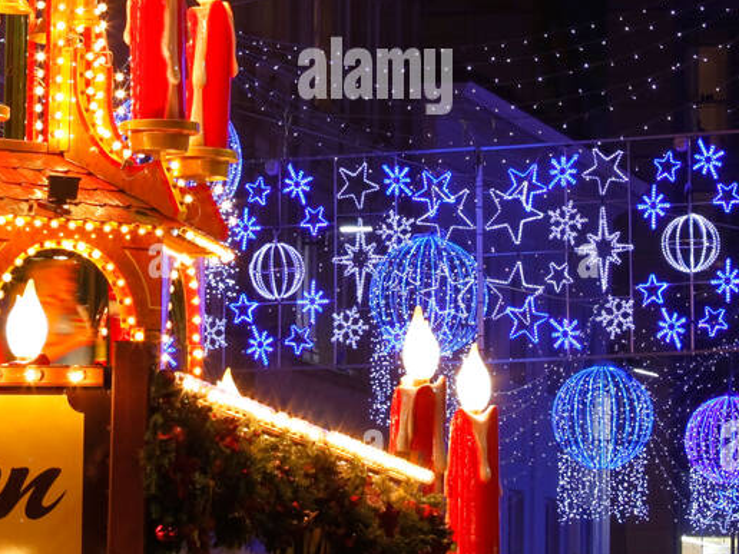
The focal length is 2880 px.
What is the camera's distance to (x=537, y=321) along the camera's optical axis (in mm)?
37876

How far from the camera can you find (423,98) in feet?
187

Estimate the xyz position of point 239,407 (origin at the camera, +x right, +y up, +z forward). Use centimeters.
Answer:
(-70, -70, 1560)

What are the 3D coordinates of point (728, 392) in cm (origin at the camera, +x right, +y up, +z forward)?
(593, -192, 4779)

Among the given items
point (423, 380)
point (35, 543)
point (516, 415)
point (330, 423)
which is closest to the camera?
point (35, 543)

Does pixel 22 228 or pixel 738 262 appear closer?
pixel 22 228

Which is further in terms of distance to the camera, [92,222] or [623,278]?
[623,278]

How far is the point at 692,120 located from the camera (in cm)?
7500

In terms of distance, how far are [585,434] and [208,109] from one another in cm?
3959

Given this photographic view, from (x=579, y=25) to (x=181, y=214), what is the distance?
55.4 m

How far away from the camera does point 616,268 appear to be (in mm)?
69804

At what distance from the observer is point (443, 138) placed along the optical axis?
2343 inches

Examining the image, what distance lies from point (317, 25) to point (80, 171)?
34755 millimetres

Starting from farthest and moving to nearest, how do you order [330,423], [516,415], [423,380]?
[516,415]
[330,423]
[423,380]

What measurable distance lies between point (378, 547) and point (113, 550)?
4227 millimetres

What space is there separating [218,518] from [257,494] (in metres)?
0.40

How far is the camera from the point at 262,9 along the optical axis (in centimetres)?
4900

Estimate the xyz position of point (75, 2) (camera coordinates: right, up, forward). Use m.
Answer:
(-1.81, 1.69, 17.65)

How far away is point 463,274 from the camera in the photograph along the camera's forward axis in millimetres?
37380

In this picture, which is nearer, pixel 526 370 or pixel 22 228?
pixel 22 228

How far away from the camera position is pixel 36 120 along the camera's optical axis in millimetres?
17510

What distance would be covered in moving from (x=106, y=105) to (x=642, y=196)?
151ft

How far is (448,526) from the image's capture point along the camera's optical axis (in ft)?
67.2
